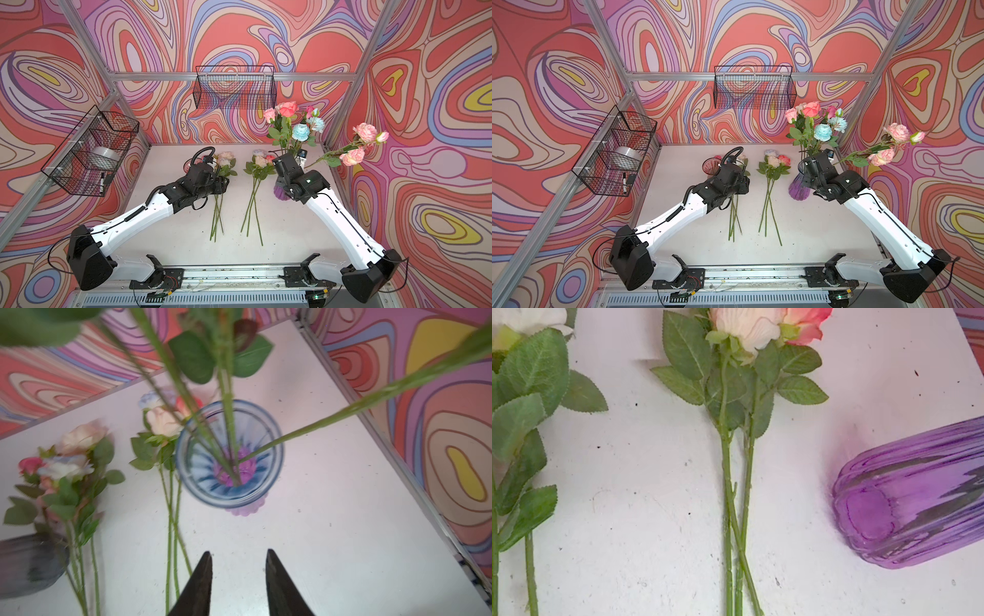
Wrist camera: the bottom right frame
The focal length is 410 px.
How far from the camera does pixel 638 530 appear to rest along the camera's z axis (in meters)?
0.31

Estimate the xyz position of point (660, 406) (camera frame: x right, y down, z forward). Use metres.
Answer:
(-0.071, -0.046, 0.358)

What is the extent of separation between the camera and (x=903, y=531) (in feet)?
1.17

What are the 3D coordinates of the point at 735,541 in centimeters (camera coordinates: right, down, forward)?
(-0.4, 6.4, 34.9)

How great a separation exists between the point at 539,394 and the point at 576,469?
0.339 ft

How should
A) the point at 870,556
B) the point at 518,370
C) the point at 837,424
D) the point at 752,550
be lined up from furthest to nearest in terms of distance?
the point at 837,424 > the point at 870,556 > the point at 752,550 > the point at 518,370

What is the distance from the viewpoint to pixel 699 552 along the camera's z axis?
0.33 metres

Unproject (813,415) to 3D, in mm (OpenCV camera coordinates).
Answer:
(76, -45, 445)

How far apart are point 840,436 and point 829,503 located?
7.6 centimetres

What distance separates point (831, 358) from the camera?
1.609 feet

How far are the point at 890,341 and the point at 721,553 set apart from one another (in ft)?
1.21

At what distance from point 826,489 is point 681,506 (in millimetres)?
157

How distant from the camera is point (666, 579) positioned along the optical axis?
0.31 m

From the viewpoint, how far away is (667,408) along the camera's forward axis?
36.1 cm

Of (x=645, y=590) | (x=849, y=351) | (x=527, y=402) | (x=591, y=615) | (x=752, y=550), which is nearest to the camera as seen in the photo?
(x=527, y=402)

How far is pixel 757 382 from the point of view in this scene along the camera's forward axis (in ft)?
1.33

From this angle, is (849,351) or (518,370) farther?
(849,351)

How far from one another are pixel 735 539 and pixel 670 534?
5.6 cm

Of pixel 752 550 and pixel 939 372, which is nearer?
pixel 752 550

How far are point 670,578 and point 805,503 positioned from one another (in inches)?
6.04

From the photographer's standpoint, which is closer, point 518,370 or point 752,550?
point 518,370

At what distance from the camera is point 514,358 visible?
22.9 cm

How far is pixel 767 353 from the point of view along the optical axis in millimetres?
418
